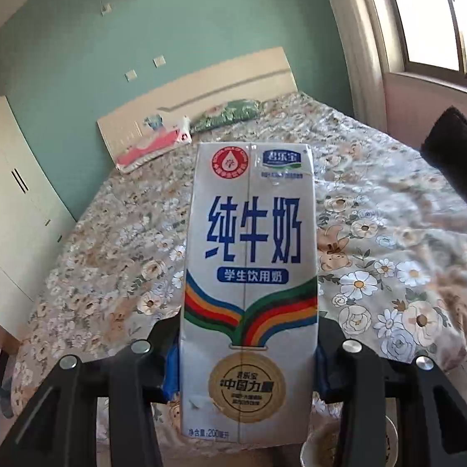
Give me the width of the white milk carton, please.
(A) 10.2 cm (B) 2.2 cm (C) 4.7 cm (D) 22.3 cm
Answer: C
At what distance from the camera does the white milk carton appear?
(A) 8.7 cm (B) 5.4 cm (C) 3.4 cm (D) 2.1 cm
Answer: A
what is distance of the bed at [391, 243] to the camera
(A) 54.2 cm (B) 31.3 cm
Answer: A
